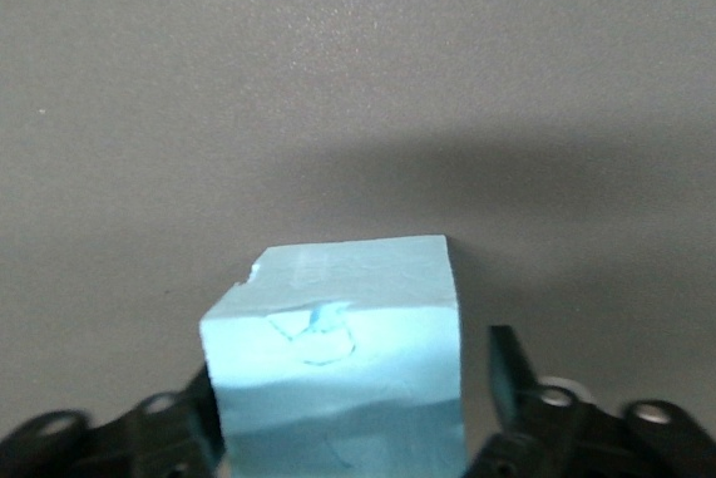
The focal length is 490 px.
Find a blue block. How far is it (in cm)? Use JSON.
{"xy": [332, 351], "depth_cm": 10.8}
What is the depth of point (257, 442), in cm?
11.4
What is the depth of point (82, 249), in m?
0.17
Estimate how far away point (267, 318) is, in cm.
10.8
